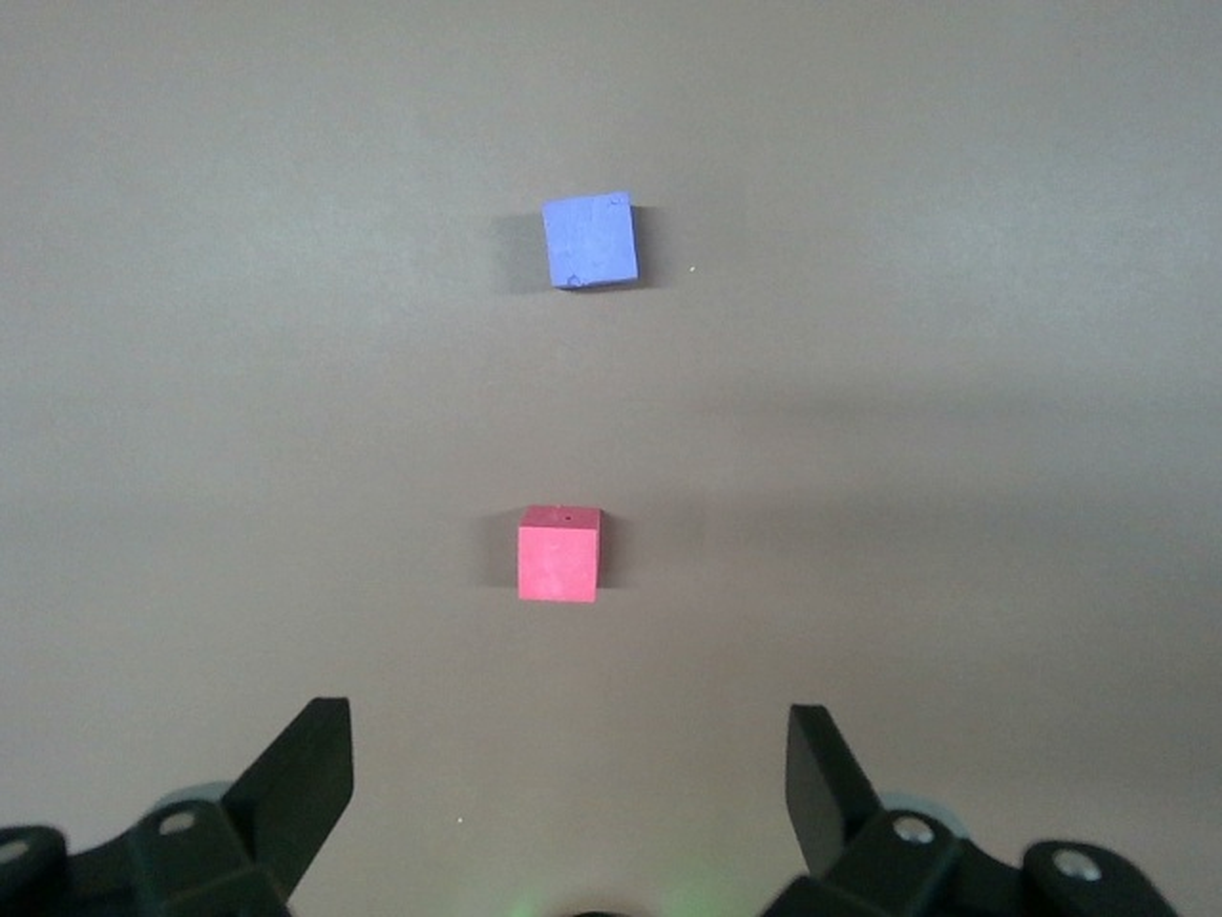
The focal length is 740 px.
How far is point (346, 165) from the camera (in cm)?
56.5
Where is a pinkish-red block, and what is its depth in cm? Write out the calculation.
Position in the image: (558, 535)
Edge pixels: (559, 507), (559, 600)
Size in pixels = 600 - 507 = 93 px
Actual size ≈ 7.5 cm
Depth = focal length × actual size / size in pixels = 740 × 7.5 / 93 = 59.7 cm
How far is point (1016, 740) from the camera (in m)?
0.655
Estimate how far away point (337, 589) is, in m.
0.636
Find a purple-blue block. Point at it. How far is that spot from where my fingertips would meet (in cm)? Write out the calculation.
Where the fingertips would meet: pixel (570, 746), depth ≈ 16.4 cm
Purple-blue block: pixel (592, 247), depth ≈ 51.9 cm
Ahead = object depth - fingertip depth = 51.9 - 16.4 = 35.5 cm
Right of the fingertips ≈ -0.7 cm
Down from the fingertips ≈ -21.6 cm
Straight-line distance = √(ahead² + right² + down²) = √(35.5² + (-0.7)² + (-21.6)²) = 41.6 cm
